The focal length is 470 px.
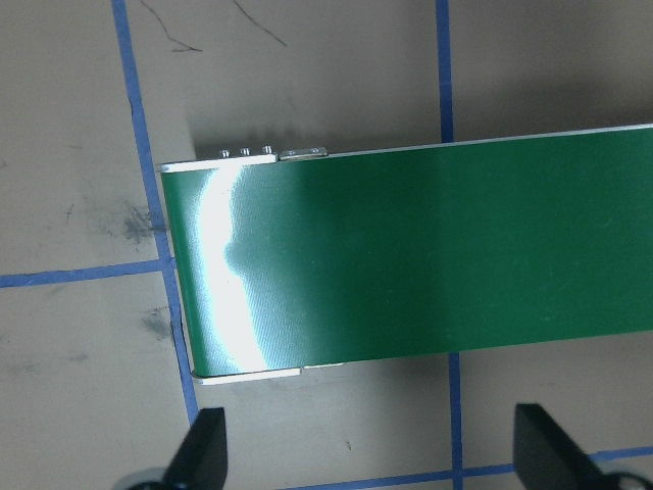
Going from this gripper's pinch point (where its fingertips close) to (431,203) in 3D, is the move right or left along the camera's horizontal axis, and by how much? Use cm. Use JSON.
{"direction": "right", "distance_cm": 5.8}

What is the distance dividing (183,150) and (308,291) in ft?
0.505

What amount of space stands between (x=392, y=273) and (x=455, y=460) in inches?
9.29

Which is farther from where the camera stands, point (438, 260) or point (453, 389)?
point (453, 389)

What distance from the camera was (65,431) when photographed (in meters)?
0.433

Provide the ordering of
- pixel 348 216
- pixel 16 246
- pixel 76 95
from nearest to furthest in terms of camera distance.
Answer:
pixel 348 216 → pixel 76 95 → pixel 16 246

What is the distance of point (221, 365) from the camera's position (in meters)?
0.350

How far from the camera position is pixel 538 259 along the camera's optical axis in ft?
1.130

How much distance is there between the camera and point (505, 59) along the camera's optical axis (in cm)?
37.3

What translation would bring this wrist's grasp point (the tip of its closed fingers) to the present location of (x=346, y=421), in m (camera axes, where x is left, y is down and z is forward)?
(-0.003, 0.107, 0.282)

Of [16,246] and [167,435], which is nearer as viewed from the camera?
[16,246]

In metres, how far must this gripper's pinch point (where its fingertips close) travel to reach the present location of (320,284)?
0.184

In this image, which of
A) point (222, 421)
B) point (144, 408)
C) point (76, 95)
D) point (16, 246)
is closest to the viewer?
point (222, 421)

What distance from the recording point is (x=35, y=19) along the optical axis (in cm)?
35.1

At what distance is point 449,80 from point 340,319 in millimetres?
206

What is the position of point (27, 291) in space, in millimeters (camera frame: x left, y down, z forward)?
(258, 40, 400)

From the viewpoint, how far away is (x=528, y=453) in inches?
5.34

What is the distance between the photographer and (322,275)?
340mm

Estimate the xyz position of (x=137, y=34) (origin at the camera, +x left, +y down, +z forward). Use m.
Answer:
(0.147, -0.159, 0.356)

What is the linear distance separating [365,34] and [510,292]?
8.84 inches

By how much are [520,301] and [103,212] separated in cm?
33.7

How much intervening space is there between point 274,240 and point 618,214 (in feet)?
0.817

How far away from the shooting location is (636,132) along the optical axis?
329 millimetres

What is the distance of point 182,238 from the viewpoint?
1.081 feet

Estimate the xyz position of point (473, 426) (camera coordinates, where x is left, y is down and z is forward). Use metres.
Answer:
(-0.136, 0.174, 0.450)

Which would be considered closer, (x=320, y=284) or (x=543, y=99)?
(x=320, y=284)

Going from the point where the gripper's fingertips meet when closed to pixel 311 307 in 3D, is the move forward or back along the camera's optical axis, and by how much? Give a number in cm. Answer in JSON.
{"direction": "forward", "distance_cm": 18.4}
